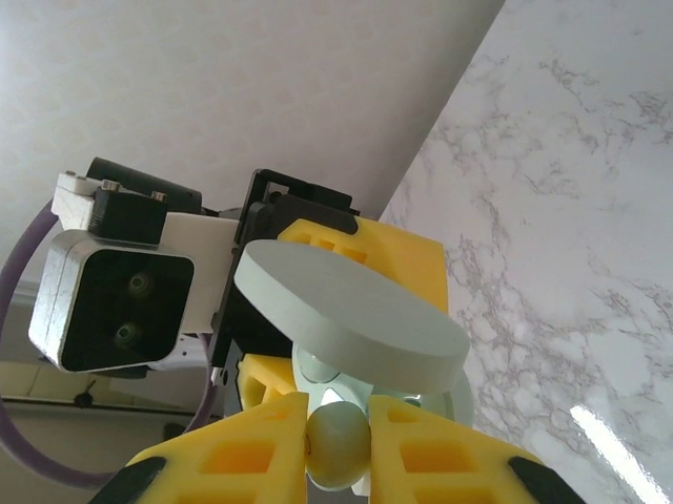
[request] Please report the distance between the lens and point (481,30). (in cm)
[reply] 66.7 cm
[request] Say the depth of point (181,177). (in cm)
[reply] 66.8 cm
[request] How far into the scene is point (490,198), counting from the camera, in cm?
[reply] 52.0 cm
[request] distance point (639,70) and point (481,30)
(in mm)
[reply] 338 mm
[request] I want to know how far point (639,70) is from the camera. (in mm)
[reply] 392 mm
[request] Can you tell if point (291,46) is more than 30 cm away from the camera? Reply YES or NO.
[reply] YES
